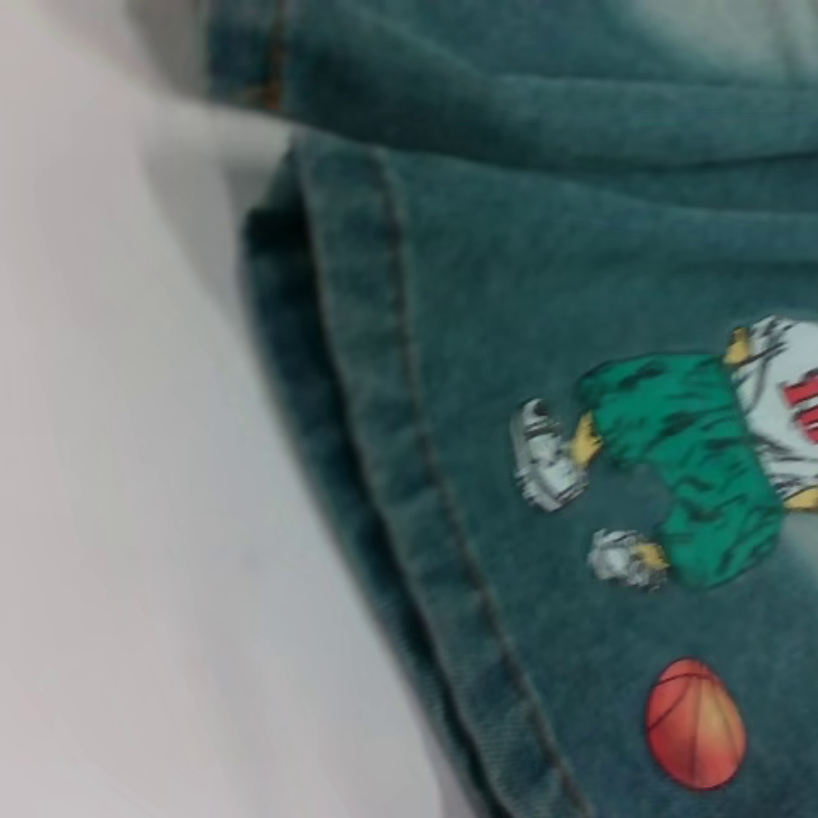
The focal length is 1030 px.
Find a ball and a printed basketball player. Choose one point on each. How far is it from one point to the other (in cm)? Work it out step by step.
Ball: at (696, 733), depth ≈ 22.3 cm
Printed basketball player: at (752, 435), depth ≈ 27.3 cm
Offset across the image ≈ 6.7 cm
Depth offset = 27.3 - 22.3 = 5.0 cm
Straight-line distance = sqrt(offset across the image^2 + depth offset^2) = sqrt(6.7^2 + 5.0^2) = 8.4 cm
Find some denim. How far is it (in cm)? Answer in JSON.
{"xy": [525, 195], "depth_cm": 21.9}
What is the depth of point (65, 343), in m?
0.17
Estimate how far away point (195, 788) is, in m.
0.16
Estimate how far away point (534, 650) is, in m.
0.20
